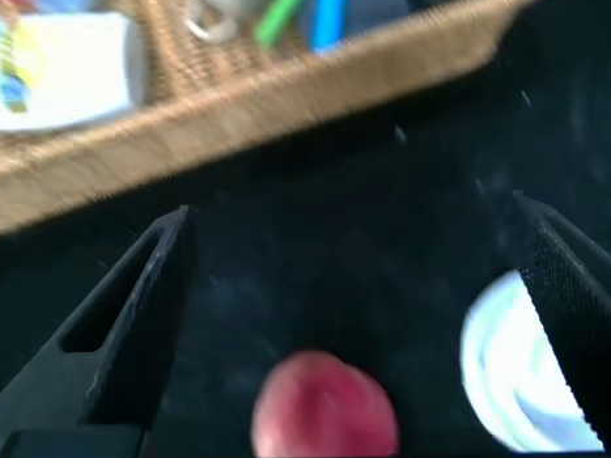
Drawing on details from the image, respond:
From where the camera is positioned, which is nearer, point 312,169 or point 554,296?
point 554,296

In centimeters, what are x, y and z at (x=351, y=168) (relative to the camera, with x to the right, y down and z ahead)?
(2.8, -3.7, 25.9)

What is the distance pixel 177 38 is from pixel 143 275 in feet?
0.731

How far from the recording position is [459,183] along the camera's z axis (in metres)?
0.256

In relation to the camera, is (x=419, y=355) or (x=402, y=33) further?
(x=419, y=355)

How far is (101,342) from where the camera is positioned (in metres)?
0.082

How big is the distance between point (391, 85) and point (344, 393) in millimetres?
176

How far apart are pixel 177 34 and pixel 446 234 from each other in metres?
0.209

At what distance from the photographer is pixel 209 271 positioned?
0.821ft

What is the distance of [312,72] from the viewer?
0.672ft

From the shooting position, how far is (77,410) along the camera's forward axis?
0.066 m

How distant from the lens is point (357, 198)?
25.6 cm

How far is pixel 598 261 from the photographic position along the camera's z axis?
89 millimetres

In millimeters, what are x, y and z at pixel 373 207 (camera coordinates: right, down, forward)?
(41, -13, 255)

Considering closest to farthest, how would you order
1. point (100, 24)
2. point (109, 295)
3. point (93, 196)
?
point (109, 295)
point (100, 24)
point (93, 196)

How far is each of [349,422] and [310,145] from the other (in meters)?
0.159

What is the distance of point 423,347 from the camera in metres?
0.240

